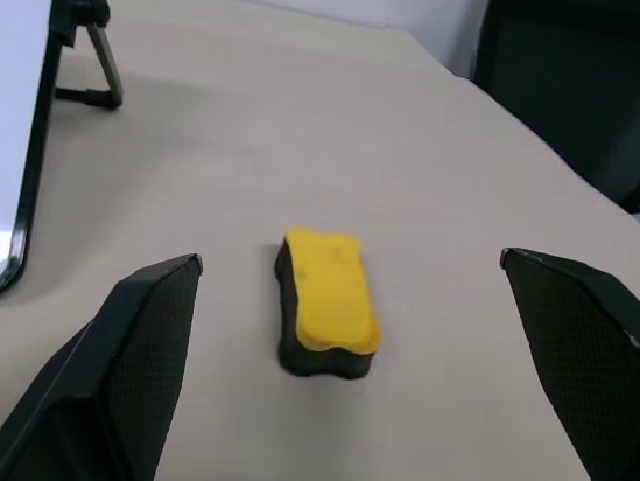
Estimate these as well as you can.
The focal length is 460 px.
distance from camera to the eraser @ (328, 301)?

About 18.9 cm.

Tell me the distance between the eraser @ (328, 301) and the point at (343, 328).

About 1.4 cm.

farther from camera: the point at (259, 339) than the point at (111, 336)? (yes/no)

Yes.

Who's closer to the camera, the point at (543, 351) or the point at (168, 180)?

The point at (543, 351).

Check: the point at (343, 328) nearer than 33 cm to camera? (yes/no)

Yes.

